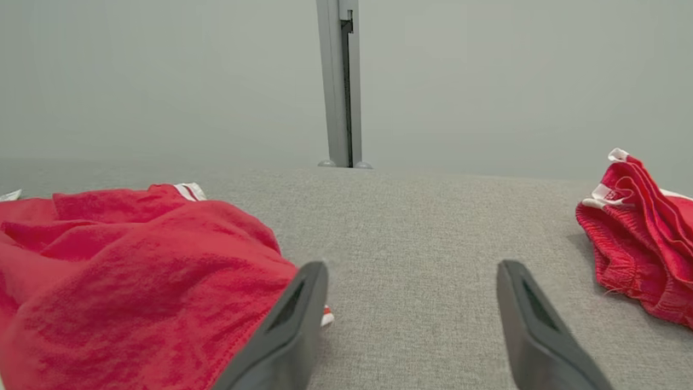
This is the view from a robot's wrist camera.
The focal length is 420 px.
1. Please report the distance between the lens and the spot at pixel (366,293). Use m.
0.270 metres.
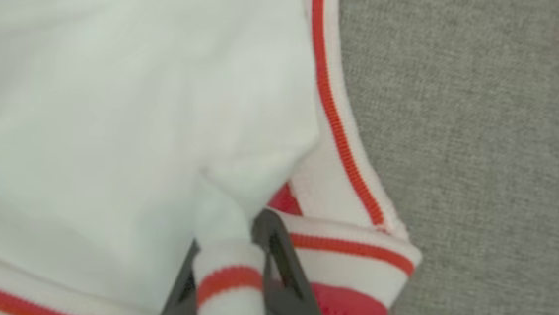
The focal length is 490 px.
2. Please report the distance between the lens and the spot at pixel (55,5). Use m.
0.126 metres.
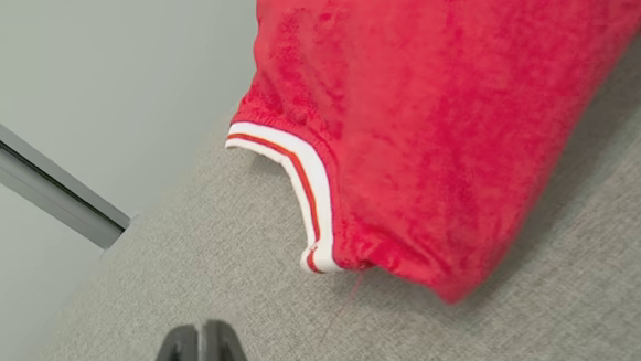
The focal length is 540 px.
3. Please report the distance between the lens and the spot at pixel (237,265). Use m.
0.268 metres.
